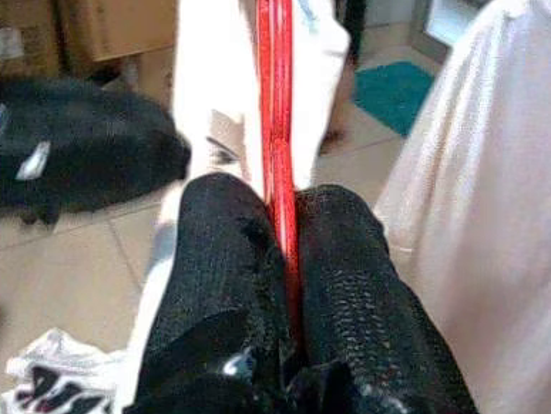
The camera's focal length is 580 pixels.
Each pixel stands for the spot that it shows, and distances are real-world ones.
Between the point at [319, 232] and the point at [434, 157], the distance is 48 centimetres.
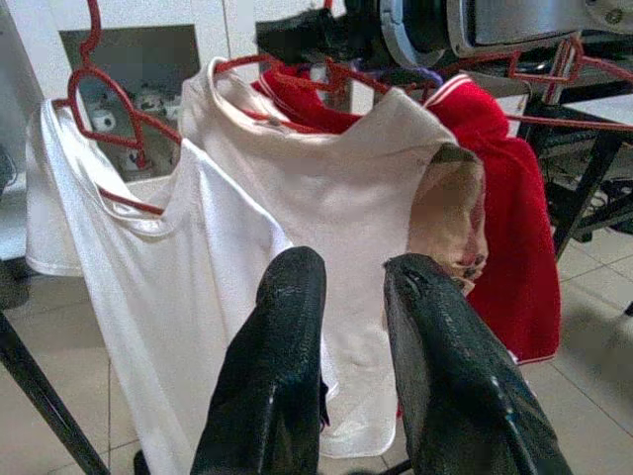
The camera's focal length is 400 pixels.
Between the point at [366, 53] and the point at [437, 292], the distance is 23 centimetres.
